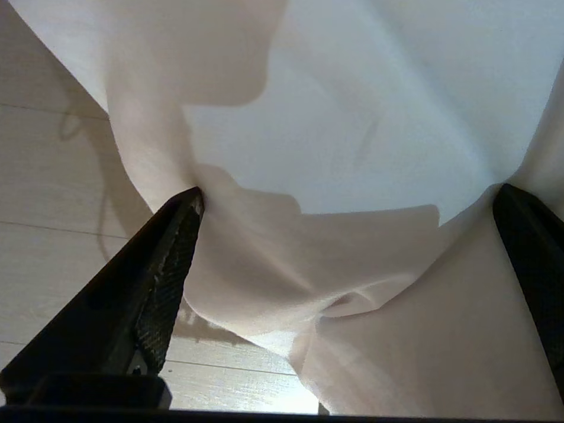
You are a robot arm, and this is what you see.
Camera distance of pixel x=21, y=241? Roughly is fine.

67cm.

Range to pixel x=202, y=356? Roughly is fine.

67cm.

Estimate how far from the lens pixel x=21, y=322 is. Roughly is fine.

68cm.

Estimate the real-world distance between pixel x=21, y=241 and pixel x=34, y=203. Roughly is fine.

7cm.

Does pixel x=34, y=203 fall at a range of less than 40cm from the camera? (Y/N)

N.

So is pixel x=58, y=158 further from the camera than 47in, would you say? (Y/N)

N.

